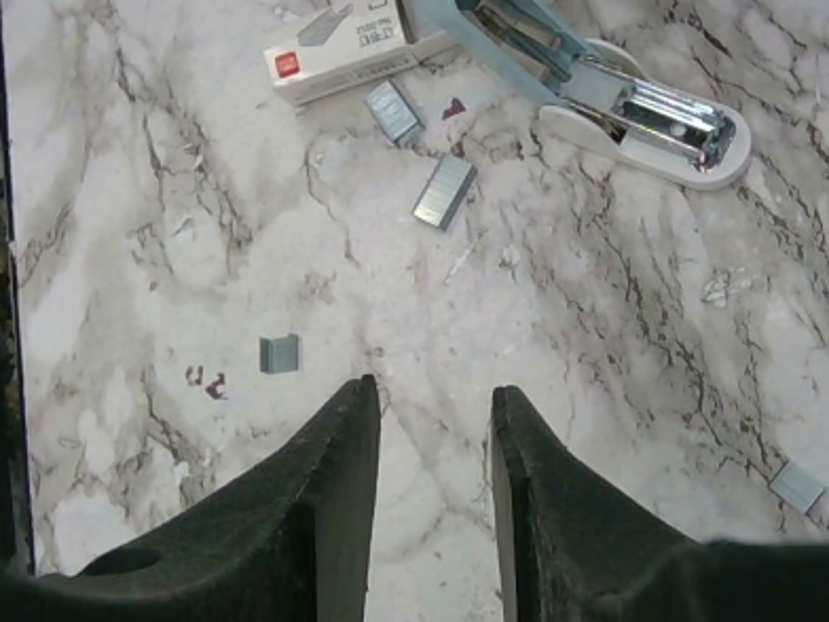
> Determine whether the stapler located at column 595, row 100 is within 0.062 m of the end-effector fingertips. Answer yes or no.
no
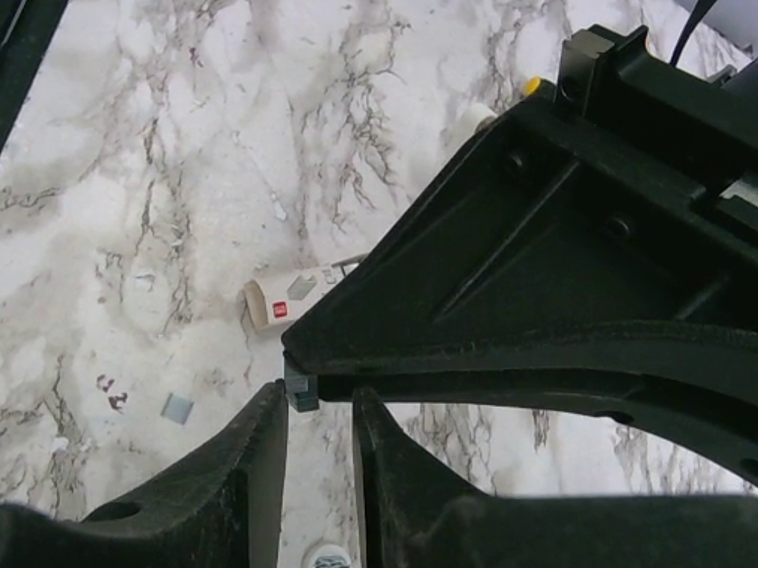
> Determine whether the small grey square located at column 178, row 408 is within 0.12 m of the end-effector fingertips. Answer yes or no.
no
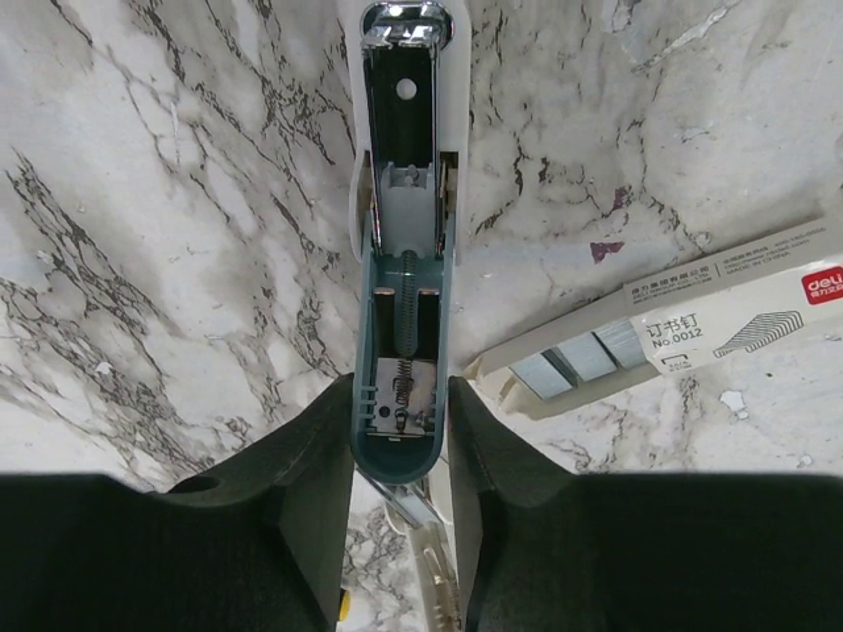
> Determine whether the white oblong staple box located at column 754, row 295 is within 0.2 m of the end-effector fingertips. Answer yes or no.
yes
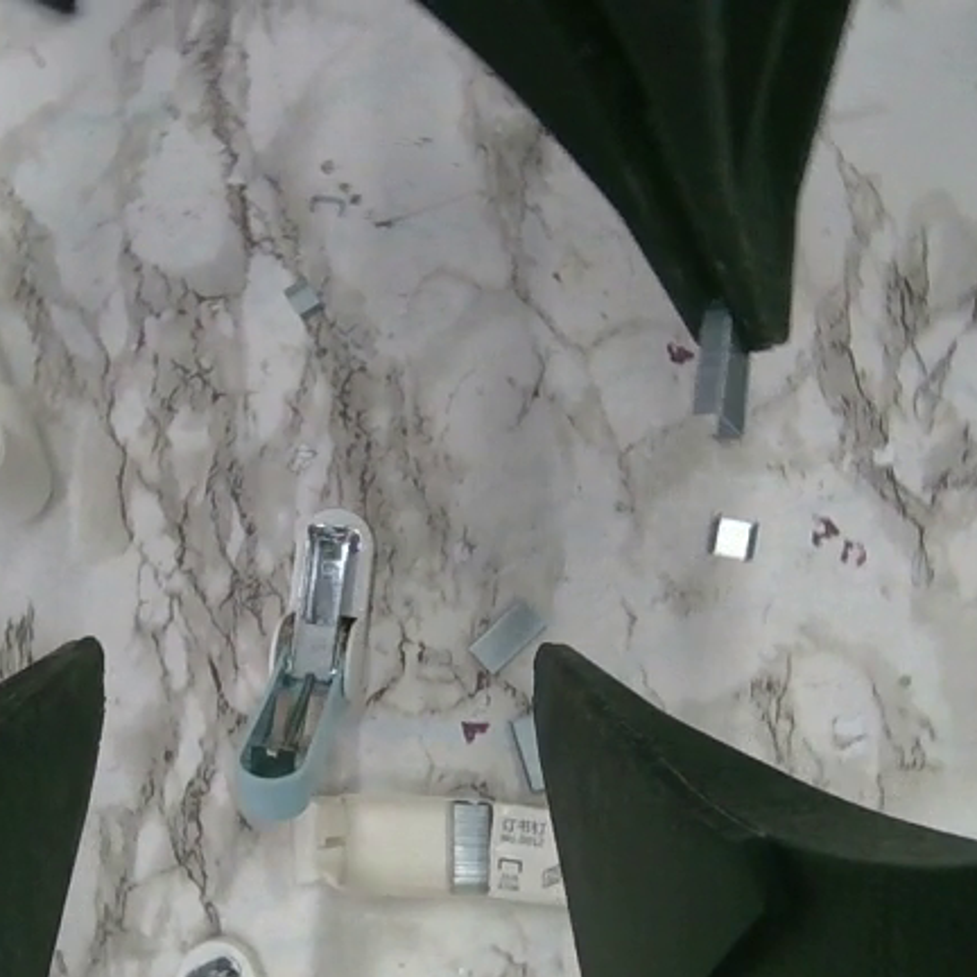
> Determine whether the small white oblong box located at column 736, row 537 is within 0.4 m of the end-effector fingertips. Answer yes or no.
yes
